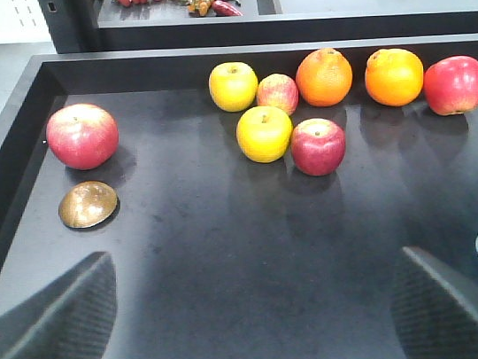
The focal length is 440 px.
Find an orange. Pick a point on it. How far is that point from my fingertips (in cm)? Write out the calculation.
Where the fingertips would meet: at (257, 277), depth ~ 12.0 cm
Orange: at (323, 79), depth ~ 69.4 cm
Ahead = object depth - fingertip depth = 69.4 - 12.0 = 57.4 cm
Right of the fingertips ~ 10.5 cm
Down from the fingertips ~ -16.9 cm
Straight-line distance = sqrt(ahead**2 + right**2 + down**2) = sqrt(57.4**2 + 10.5**2 + (-16.9)**2) = 60.8 cm
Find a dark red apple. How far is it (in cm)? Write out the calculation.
Pixel: (317, 138)
Edge pixels: (318, 118), (318, 175)
Size in pixels = 175 - 118 = 57 px
True size ~ 8.0 cm
Distance = focal length * true size / size in pixels = 440 * 8.0 / 57 = 61.8 cm
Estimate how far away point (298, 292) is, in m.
0.498
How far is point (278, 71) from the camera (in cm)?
77.2
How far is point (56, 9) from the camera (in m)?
0.692
